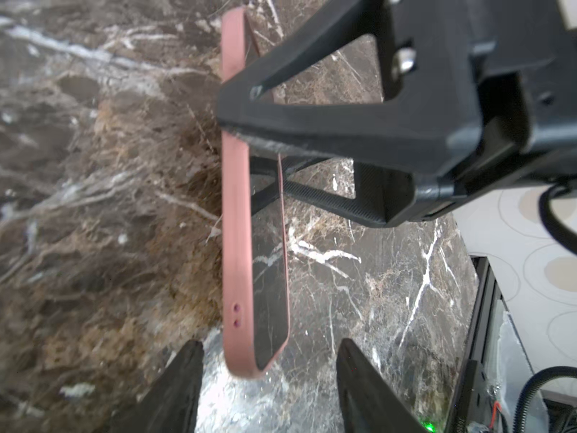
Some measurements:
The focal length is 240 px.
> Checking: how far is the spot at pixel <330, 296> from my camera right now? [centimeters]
18.8 cm
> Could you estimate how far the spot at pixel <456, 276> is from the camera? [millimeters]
360 mm
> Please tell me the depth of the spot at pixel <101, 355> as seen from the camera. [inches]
3.7 in
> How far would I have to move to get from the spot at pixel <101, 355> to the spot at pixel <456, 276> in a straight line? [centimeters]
40.9 cm
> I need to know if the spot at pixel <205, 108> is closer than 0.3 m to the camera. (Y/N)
Y
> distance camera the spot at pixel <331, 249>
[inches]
7.9 in
